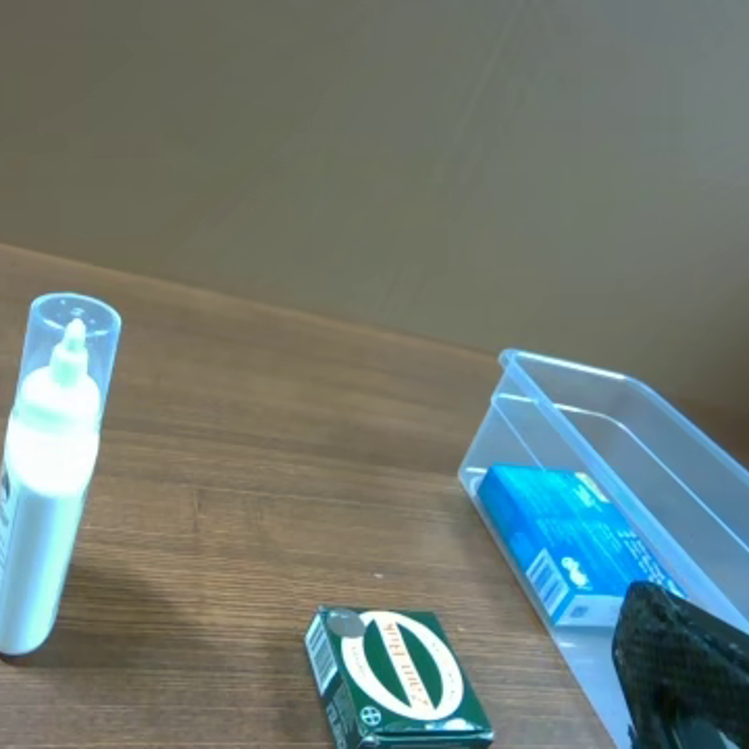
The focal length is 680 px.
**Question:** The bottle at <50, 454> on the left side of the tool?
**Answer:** yes

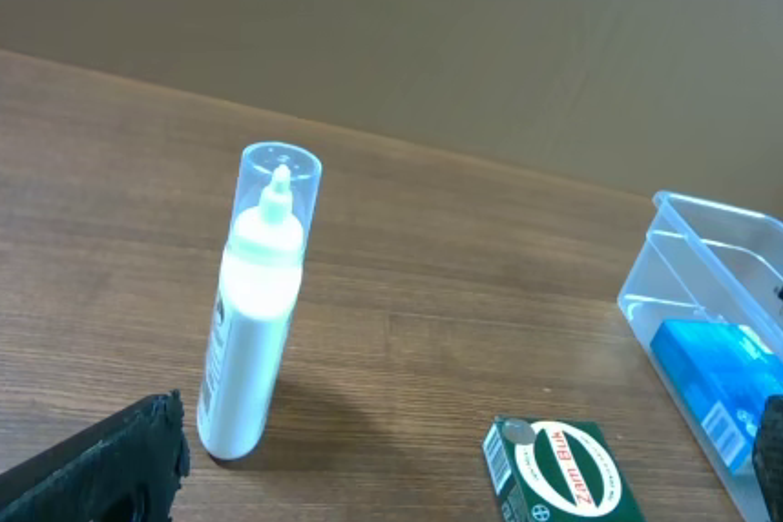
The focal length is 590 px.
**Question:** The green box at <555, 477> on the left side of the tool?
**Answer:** no

